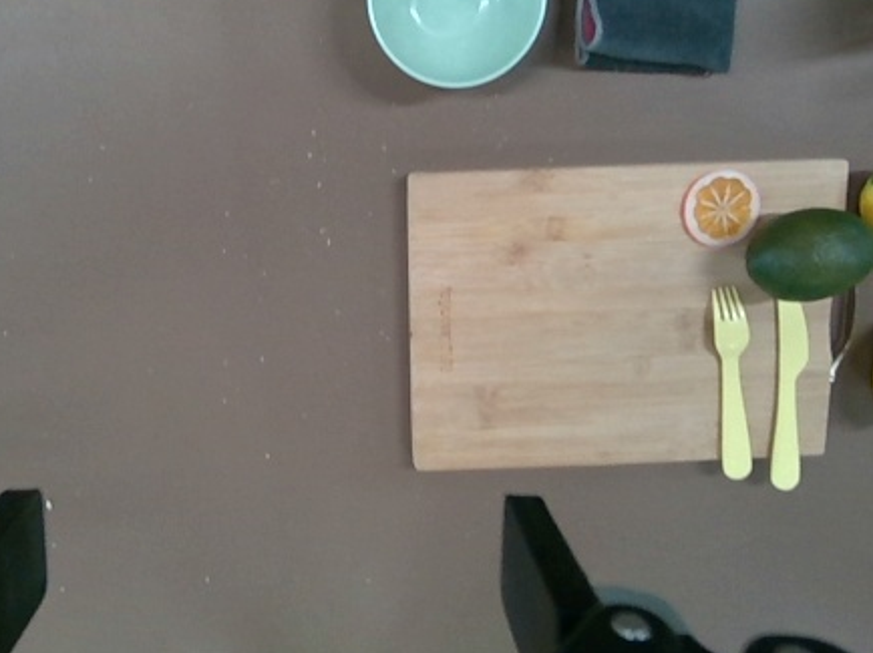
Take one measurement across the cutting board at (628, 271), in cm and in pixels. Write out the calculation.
Actual size ≈ 23.5 cm
Edges: (625, 167), (634, 460)
Size in pixels = sqrt((634 - 625)^2 + (460 - 167)^2) = 293 px
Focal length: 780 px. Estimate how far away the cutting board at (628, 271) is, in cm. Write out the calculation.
Depth = focal length * actual size / size in pixels = 780 * 23.5 / 293 = 62.6 cm
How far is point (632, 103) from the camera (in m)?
0.58
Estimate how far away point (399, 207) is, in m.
0.60
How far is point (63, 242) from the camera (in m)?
0.60
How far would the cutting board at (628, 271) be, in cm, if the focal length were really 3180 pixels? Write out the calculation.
Depth = focal length * actual size / size in pixels = 3180 * 23.5 / 293 = 255.1 cm
